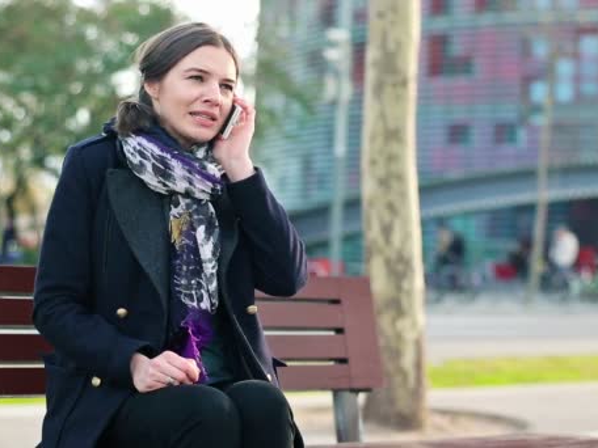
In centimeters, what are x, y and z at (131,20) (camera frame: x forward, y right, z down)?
(2377, -378, -461)

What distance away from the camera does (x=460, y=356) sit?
12023mm

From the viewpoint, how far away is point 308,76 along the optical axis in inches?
1685

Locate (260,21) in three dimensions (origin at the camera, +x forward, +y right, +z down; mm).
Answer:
(25317, -934, -4897)

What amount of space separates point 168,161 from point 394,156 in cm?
402

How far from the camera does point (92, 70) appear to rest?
24.0 meters

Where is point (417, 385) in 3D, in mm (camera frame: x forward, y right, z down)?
(6478, 737, 1006)

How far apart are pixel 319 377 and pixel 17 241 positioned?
89.8ft

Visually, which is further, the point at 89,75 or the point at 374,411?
the point at 89,75

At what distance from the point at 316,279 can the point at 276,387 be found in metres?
1.29

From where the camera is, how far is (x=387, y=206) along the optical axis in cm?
665

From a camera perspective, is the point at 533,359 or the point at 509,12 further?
the point at 509,12

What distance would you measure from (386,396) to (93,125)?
62.6 feet

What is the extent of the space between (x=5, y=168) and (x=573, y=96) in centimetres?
2093

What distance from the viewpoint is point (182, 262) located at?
2.82m

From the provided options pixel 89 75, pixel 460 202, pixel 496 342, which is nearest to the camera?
pixel 496 342

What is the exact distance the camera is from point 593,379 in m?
9.75

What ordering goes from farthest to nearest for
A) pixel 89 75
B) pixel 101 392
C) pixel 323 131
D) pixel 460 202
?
1. pixel 323 131
2. pixel 460 202
3. pixel 89 75
4. pixel 101 392

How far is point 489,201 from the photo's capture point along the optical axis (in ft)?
116

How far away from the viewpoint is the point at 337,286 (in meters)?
4.03

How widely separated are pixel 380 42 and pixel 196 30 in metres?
3.99

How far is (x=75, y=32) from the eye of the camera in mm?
24953
